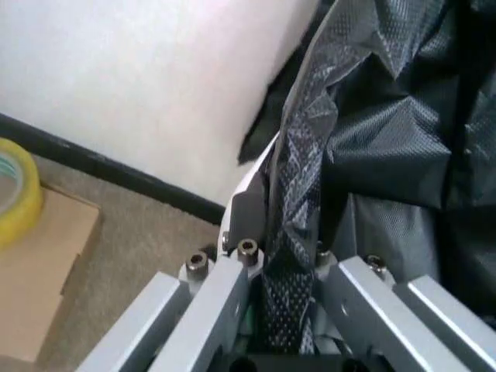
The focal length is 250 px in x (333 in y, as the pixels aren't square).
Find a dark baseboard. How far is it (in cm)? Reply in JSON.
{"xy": [36, 141], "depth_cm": 43.4}
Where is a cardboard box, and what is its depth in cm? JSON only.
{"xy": [42, 266], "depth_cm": 33.9}
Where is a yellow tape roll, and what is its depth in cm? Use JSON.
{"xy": [21, 215], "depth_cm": 32.7}
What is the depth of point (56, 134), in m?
0.437
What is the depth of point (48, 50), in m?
0.343
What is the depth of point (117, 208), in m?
0.479
